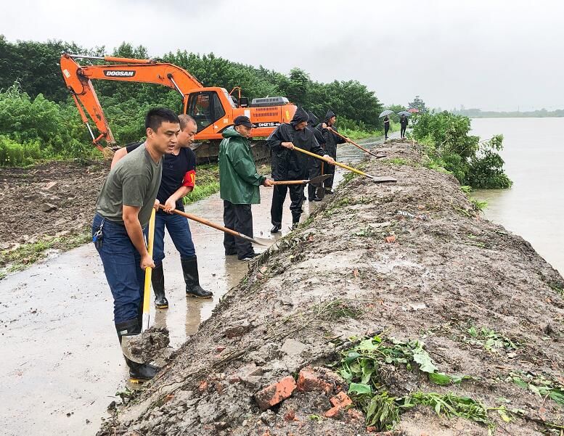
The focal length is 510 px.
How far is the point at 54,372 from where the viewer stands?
3.83 meters

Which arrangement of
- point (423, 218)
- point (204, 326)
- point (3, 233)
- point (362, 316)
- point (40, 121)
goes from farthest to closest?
point (40, 121)
point (3, 233)
point (423, 218)
point (204, 326)
point (362, 316)

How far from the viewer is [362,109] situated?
138 feet

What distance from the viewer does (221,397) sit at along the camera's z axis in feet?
7.89

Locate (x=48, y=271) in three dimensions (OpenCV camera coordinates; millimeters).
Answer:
(-2902, 669, 6363)

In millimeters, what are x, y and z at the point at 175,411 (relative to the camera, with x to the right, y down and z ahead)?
(-517, 939, 2477)

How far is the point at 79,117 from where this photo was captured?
2062 cm

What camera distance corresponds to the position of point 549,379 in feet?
8.42

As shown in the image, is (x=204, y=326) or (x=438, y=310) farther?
(x=204, y=326)

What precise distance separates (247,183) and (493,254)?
322 cm

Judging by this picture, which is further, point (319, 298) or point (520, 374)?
point (319, 298)

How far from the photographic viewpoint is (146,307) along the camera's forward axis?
3812 millimetres

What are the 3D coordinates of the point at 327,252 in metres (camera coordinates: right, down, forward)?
(0.43, 0.33, 4.78)

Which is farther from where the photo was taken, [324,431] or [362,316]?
[362,316]

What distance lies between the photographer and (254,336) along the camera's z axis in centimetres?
316

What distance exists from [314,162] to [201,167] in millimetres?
7167

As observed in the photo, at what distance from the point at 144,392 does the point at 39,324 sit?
2088 millimetres

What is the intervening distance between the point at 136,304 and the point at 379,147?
15.2 meters

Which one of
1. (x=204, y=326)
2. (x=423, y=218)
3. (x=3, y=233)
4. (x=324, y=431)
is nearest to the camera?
(x=324, y=431)

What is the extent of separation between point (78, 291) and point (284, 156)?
4.19m

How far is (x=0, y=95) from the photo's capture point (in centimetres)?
1872

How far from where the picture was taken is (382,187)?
8.00 metres

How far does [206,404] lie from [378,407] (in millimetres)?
808
